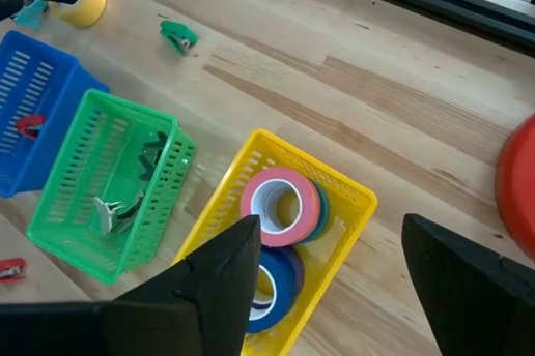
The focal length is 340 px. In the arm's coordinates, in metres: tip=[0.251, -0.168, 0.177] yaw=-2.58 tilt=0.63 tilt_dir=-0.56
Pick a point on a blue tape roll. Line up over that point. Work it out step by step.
Blue tape roll: pixel (264, 318)
Where the gripper would land: (383, 235)
Offset right in the picture ≈ -0.083 m
Offset up in the picture ≈ -0.061 m
Picture right, in the arm's axes = (cos(yaw), sin(yaw)) = (cos(-2.58), sin(-2.58)) = (-0.846, -0.533)
Picture up, in the arm's axes = (-sin(yaw), cos(yaw)) = (0.533, -0.846)
Move = offset right × picture right + offset up × picture up = -0.083 × (-0.846, -0.533) + (-0.061) × (0.533, -0.846) = (0.038, 0.096) m
New position = tip + move = (0.251, -0.168) + (0.038, 0.096) = (0.289, -0.072) m
Length of the move = √(0.038² + 0.096²) = 0.103 m
Already lined up (within 0.02 m)? 0.103 ≥ 0.02, so no
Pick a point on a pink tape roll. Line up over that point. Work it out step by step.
Pink tape roll: pixel (279, 180)
Where the gripper would land: (383, 235)
Offset right in the picture ≈ -0.072 m
Offset up in the picture ≈ 0.041 m
Picture right, in the arm's axes = (cos(yaw), sin(yaw)) = (cos(-2.58), sin(-2.58)) = (-0.846, -0.533)
Picture up, in the arm's axes = (-sin(yaw), cos(yaw)) = (0.533, -0.846)
Move = offset right × picture right + offset up × picture up = -0.072 × (-0.846, -0.533) + 0.041 × (0.533, -0.846) = (0.083, 0.004) m
New position = tip + move = (0.251, -0.168) + (0.083, 0.004) = (0.334, -0.164) m
Length of the move = √(0.083² + 0.004²) = 0.083 m
Already lined up (within 0.02 m)? 0.083 ≥ 0.02, so no
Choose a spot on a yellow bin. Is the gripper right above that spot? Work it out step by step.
Yellow bin: pixel (268, 152)
Where the gripper would land: (383, 235)
Offset right in the picture ≈ -0.092 m
Offset up in the picture ≈ 0.070 m
Picture right, in the arm's axes = (cos(yaw), sin(yaw)) = (cos(-2.58), sin(-2.58)) = (-0.846, -0.533)
Picture up, in the arm's axes = (-sin(yaw), cos(yaw)) = (0.533, -0.846)
Move = offset right × picture right + offset up × picture up = -0.092 × (-0.846, -0.533) + 0.070 × (0.533, -0.846) = (0.115, -0.010) m
New position = tip + move = (0.251, -0.168) + (0.115, -0.010) = (0.366, -0.178) m
Length of the move = √(0.115² + (-0.010)²) = 0.115 m
Lined up (within 0.02 m)? 0.115 ≥ 0.02, so no
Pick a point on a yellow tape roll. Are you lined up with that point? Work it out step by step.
Yellow tape roll: pixel (81, 13)
Where the gripper would land: (383, 235)
Offset right in the picture ≈ -0.337 m
Offset up in the picture ≈ 0.256 m
Picture right, in the arm's axes = (cos(yaw), sin(yaw)) = (cos(-2.58), sin(-2.58)) = (-0.846, -0.533)
Picture up, in the arm's axes = (-sin(yaw), cos(yaw)) = (0.533, -0.846)
Move = offset right × picture right + offset up × picture up = -0.337 × (-0.846, -0.533) + 0.256 × (0.533, -0.846) = (0.422, -0.037) m
New position = tip + move = (0.251, -0.168) + (0.422, -0.037) = (0.673, -0.205) m
Length of the move = √(0.422² + (-0.037)²) = 0.424 m
Lined up (within 0.02 m)? 0.424 ≥ 0.02, so no
